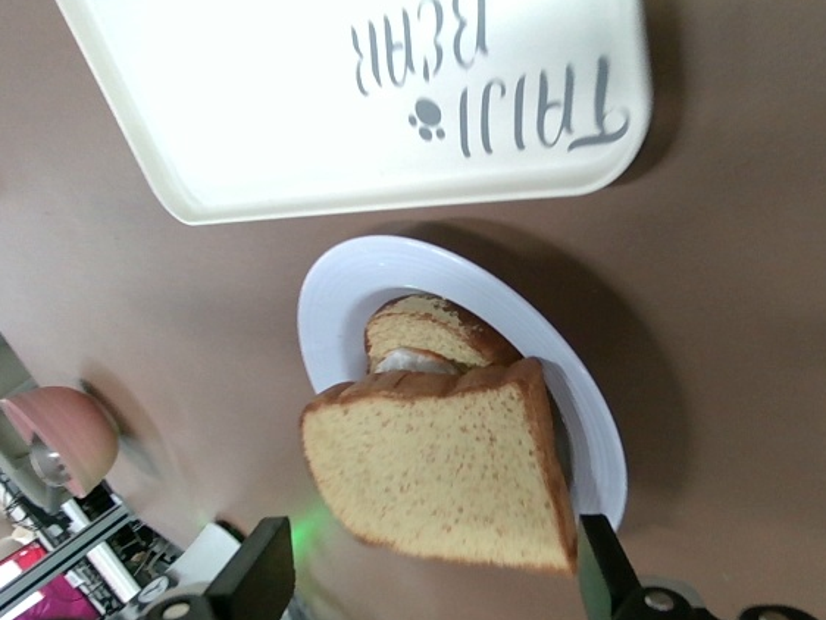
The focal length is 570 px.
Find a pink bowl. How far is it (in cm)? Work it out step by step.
Pixel: (66, 417)
Endpoints: (33, 390), (107, 472)
Span in the image = √((107 - 33)² + (472 - 390)²) = 110 px
Actual span ≈ 17.3 cm
Depth = focal length · actual span / span in the image = 570 · 17.3 / 110 = 89.6 cm
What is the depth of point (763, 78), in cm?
18.2
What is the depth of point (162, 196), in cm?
42.3
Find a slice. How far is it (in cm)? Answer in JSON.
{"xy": [435, 465], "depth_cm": 28.3}
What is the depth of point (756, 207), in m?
0.203
